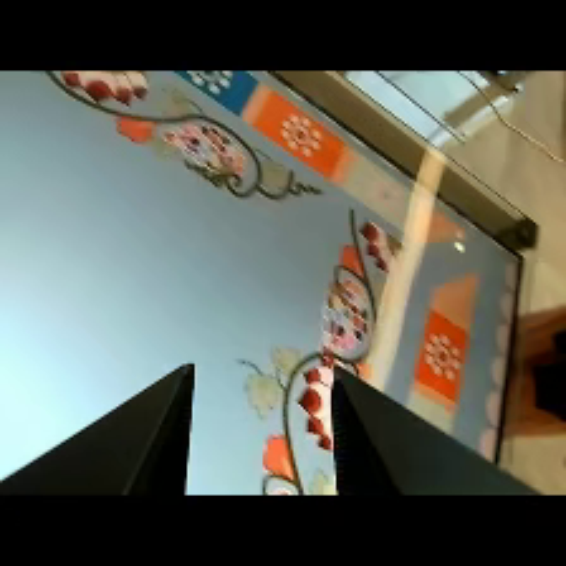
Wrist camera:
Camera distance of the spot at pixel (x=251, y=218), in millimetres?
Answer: 733 mm
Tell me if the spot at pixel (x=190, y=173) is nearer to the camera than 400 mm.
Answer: no
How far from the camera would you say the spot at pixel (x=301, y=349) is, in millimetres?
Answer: 704 mm
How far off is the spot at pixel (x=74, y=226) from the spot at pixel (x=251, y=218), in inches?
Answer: 9.0 in
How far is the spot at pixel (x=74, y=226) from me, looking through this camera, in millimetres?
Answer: 601 mm
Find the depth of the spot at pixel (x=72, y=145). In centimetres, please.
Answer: 63.6 cm
